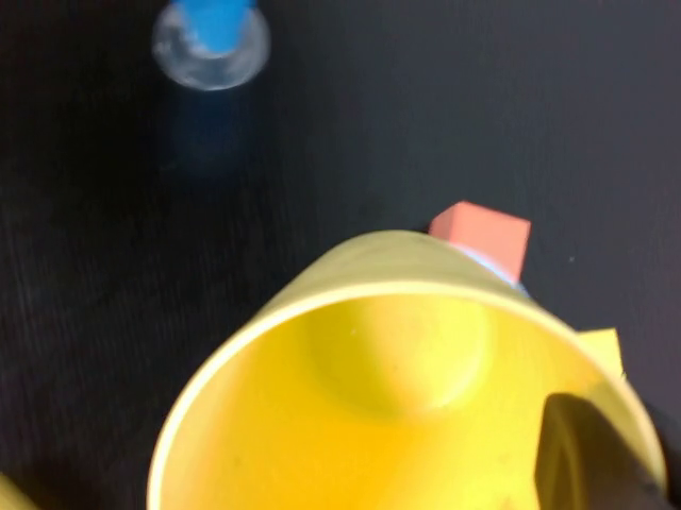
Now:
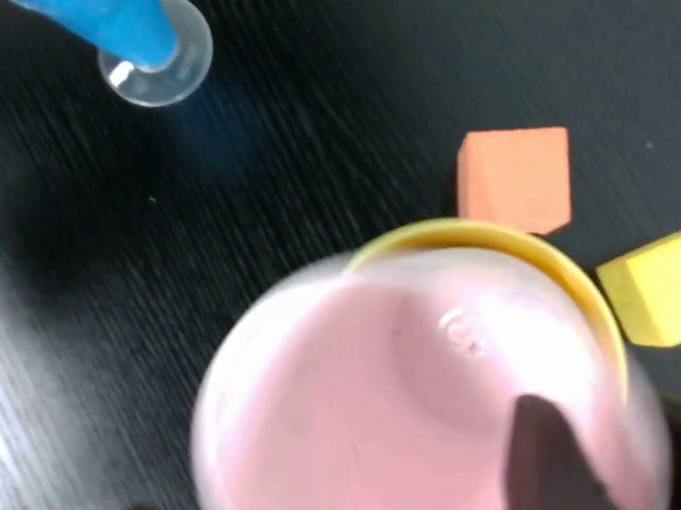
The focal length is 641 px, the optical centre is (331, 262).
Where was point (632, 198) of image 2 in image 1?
[550, 296]
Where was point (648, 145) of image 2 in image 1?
[571, 259]
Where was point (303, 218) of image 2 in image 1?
[292, 230]
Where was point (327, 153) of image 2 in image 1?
[327, 182]
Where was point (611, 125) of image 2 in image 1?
[548, 236]
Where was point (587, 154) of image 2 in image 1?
[526, 252]
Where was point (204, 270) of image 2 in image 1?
[191, 247]
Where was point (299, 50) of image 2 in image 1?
[328, 91]
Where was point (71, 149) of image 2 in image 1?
[98, 100]
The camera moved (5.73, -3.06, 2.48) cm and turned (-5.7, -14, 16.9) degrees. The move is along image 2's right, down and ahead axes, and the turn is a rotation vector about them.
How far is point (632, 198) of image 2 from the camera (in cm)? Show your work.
Same point in image 1: (550, 296)
Lens distortion: small
Without the rotation = (550, 296) rotated by (5.7, 14, -16.9) degrees = (735, 134)
Disparity in x = 735 − 632 = 103 px
Pixels from centre = 735 − 331 = 404 px
Depth = (focal length × move right − pixels from centre × move ahead) ÷ disparity = (641 × 5.73 − 404 × 2.48) ÷ 103 = (3672.93 − 1001.92) ÷ 103 = 2671.01 ÷ 103 = 25.9 cm
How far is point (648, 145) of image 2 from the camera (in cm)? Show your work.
Same point in image 1: (571, 259)
Lens distortion: small
Without the rotation = (571, 259) rotated by (5.7, 14, -16.9) degrees = (750, 85)
Disparity in x = 750 − 648 = 102 px
Pixels from centre = 750 − 331 = 419 px
Depth = (focal length × move right − pixels from centre × move ahead) ÷ disparity = (641 × 5.73 − 419 × 2.48) ÷ 102 = (3672.93 − 1039.12) ÷ 102 = 2633.81 ÷ 102 = 25.8 cm
